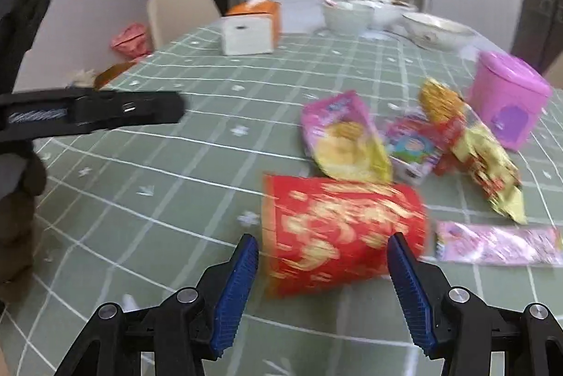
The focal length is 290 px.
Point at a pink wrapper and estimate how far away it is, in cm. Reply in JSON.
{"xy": [482, 245], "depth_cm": 17.6}
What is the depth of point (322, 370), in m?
0.12
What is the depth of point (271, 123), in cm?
28.8
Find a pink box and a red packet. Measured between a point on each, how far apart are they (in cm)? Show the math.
Pink box: pixel (510, 96), depth: about 23.5 cm
Red packet: pixel (327, 232), depth: about 12.4 cm
Offset across the image: about 21.2 cm
Depth offset = 23.5 - 12.4 = 11.1 cm
Distance = sqrt(offset across the image^2 + depth offset^2) = sqrt(21.2^2 + 11.1^2) = 23.9 cm
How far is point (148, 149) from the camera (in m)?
0.25
